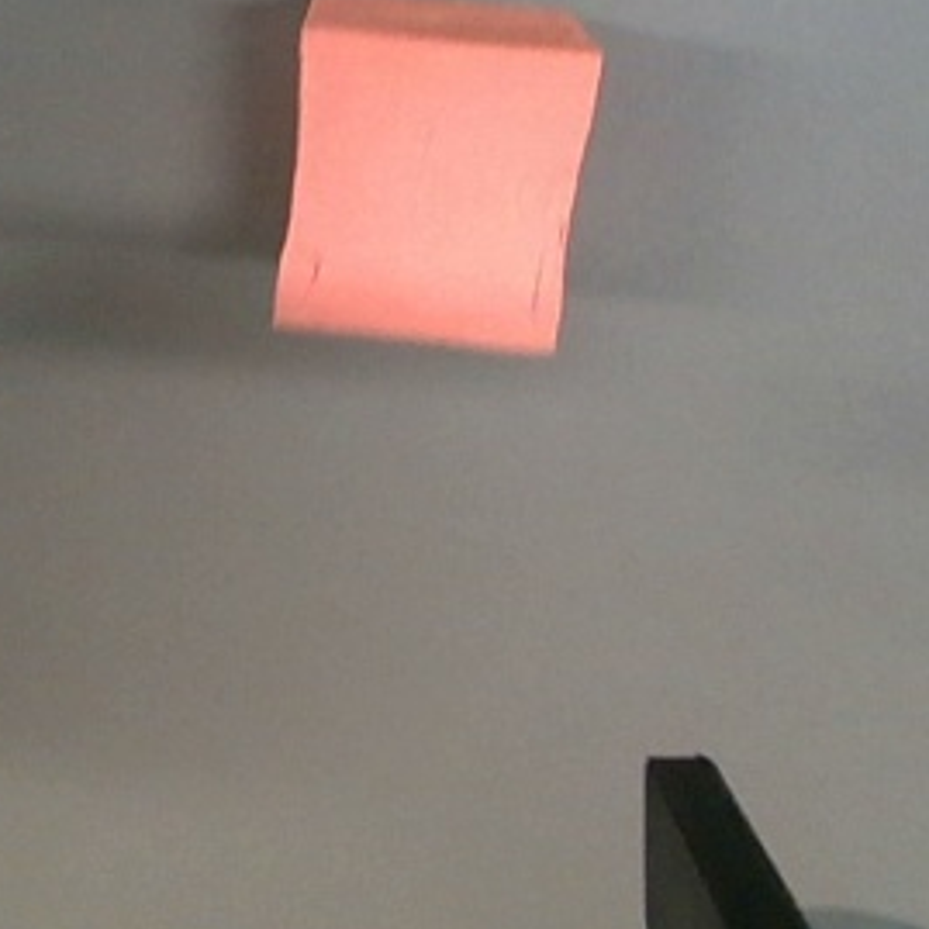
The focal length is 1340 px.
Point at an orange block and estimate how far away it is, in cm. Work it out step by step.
Location: (447, 108)
Opposite edges: (299, 157), (574, 185)
Span in the image = sqrt((574 - 299)**2 + (185 - 157)**2) = 276 px
Real span ~ 5.8 cm
Distance from the camera = focal length * real span / span in the image = 1340 * 5.8 / 276 = 28.2 cm
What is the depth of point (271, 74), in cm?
32.4
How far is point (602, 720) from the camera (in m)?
0.387
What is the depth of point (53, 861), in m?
0.417
